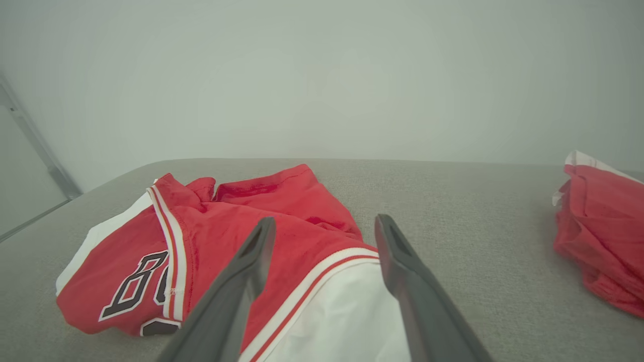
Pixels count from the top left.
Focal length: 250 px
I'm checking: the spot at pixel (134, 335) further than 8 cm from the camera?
Yes
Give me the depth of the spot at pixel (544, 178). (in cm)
The camera is 34.6 cm from the spot at pixel (544, 178).
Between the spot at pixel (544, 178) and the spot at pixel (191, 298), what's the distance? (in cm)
approx 46.2 cm
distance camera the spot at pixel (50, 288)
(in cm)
Roughly 26.7 cm from the viewpoint.
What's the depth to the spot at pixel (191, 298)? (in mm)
Its depth is about 200 mm.
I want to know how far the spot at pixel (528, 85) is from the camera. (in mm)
465 mm from the camera.
